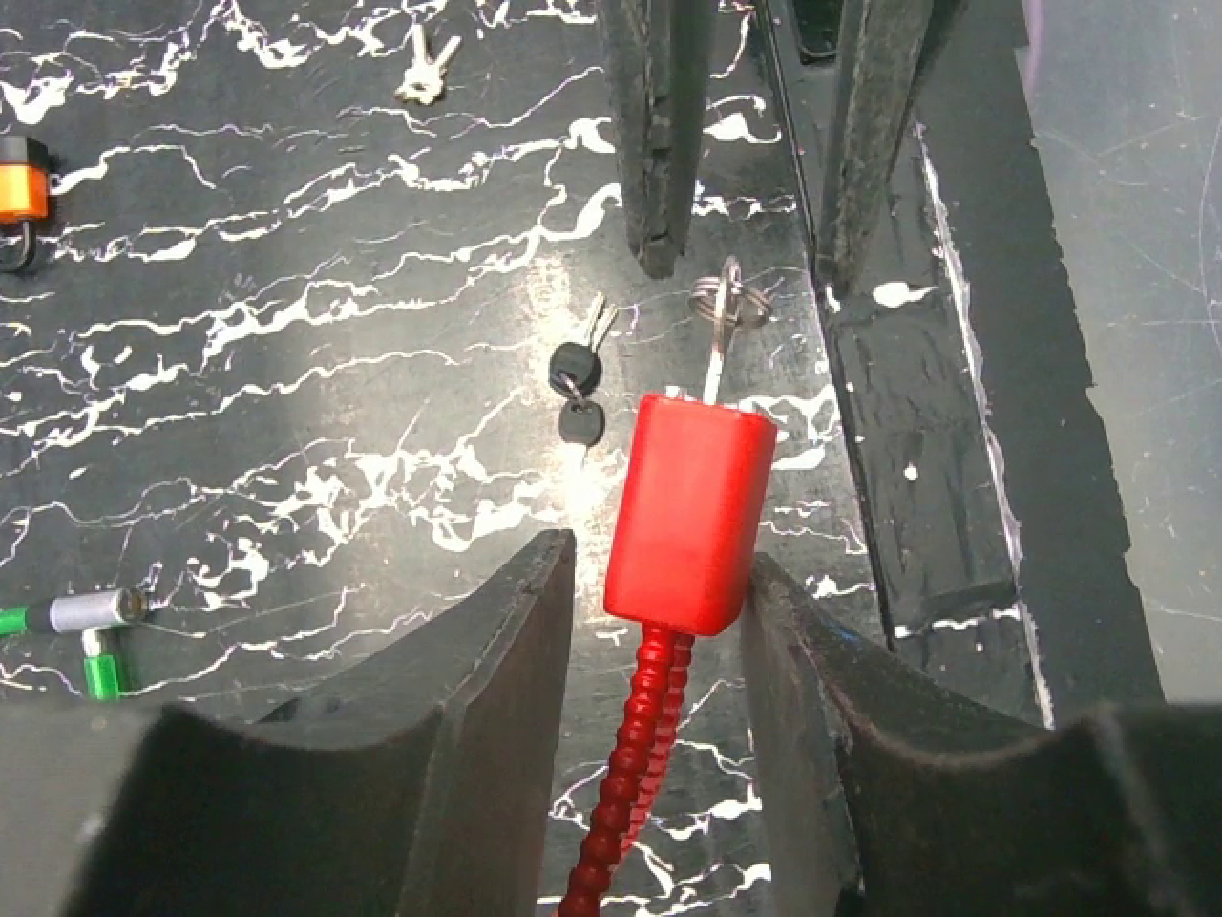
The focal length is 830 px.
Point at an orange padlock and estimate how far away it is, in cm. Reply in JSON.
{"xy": [10, 161], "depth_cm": 44.8}
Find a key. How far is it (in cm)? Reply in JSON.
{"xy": [583, 415], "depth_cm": 42.3}
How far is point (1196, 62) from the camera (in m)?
0.41
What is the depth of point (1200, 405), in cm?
39.6
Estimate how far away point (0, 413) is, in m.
0.46
